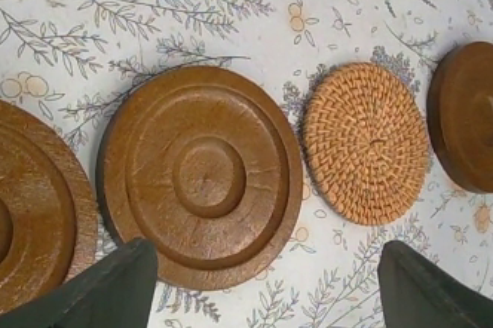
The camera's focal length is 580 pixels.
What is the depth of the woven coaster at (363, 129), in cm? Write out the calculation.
Actual size ~ 9.7 cm
Opposite edges: (366, 64), (366, 224)
Apparent size = 224 - 64 = 160 px
Distance = focal length * actual size / apparent size = 580 * 9.7 / 160 = 35.2 cm
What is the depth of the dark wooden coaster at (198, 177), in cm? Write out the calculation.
Actual size ~ 10.7 cm
Opposite edges: (126, 101), (280, 250)
Apparent size = sqrt((280 - 126)**2 + (250 - 101)**2) = 214 px
Distance = focal length * actual size / apparent size = 580 * 10.7 / 214 = 29.0 cm
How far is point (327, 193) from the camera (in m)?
0.328
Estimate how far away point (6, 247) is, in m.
0.230
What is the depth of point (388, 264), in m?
0.142
